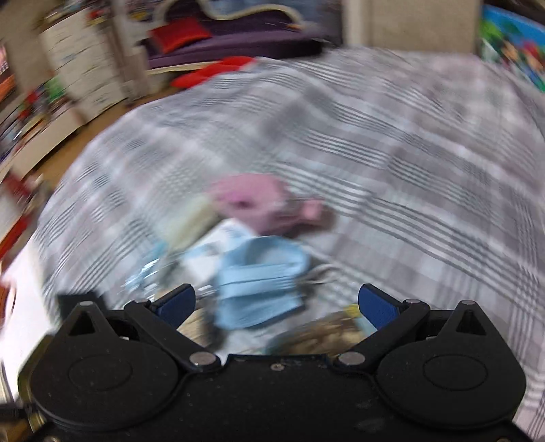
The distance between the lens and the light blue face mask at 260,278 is 8 inches.
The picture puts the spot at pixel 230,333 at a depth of 8 inches.
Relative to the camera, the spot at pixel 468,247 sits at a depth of 9 inches.
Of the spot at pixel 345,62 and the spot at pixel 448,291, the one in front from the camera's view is the spot at pixel 448,291.
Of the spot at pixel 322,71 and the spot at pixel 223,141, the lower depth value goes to the spot at pixel 223,141.
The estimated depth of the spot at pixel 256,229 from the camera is 10 inches.
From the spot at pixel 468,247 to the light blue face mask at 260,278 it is 9 inches.
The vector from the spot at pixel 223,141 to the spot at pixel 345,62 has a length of 13 inches.
